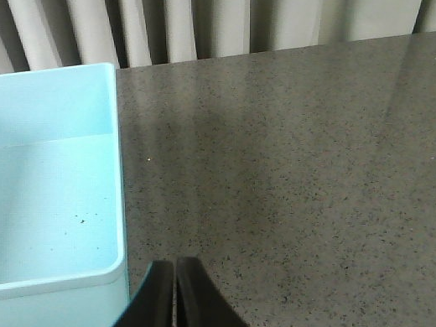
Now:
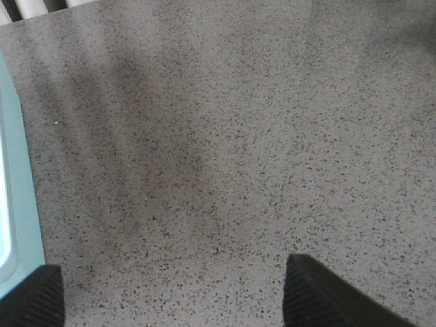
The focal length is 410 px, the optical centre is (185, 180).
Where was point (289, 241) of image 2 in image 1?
[357, 305]
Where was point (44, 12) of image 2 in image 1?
[149, 64]
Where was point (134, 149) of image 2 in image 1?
[216, 194]
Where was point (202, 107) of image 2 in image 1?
[283, 167]
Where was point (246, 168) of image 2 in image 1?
[320, 230]
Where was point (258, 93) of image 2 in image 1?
[338, 163]
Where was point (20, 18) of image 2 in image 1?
[127, 66]
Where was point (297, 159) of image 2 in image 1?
[371, 230]
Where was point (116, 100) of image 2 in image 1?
[205, 148]
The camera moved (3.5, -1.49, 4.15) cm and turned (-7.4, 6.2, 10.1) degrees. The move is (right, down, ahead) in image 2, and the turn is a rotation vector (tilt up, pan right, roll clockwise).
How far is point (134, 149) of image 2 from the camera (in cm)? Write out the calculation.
Match in image 1: (216, 194)
Lens distortion: small
Without the rotation = (216, 194) rotated by (7.4, -6.2, -10.1) degrees = (169, 139)
Parallax in x = 169 - 134 = 35 px
Pixels from centre = 169 - 185 = -16 px
Depth = (focal length × move right - pixels from centre × move ahead) / parallax = (410 × 3.5 - (-16) × 4.15) / 35 = (1435 - (-66.4)) / 35 = 1501.4 / 35 = 42.9 cm
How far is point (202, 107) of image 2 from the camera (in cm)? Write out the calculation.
Match in image 1: (283, 167)
Lens distortion: small
Without the rotation = (283, 167) rotated by (7.4, -6.2, -10.1) degrees = (230, 101)
Parallax in x = 230 - 202 = 28 px
Pixels from centre = 230 - 185 = 45 px
Depth = (focal length × move right - pixels from centre × move ahead) / parallax = (410 × 3.5 - 45 × 4.15) / 28 = (1435 - 186.75) / 28 = 1248.25 / 28 = 44.6 cm
